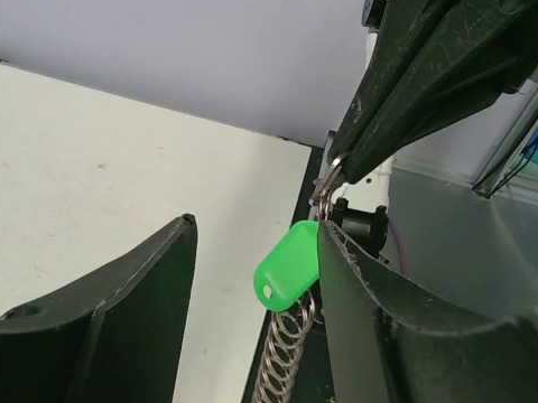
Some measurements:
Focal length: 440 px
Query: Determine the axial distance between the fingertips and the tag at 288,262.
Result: 0.7 centimetres
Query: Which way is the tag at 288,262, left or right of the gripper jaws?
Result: right
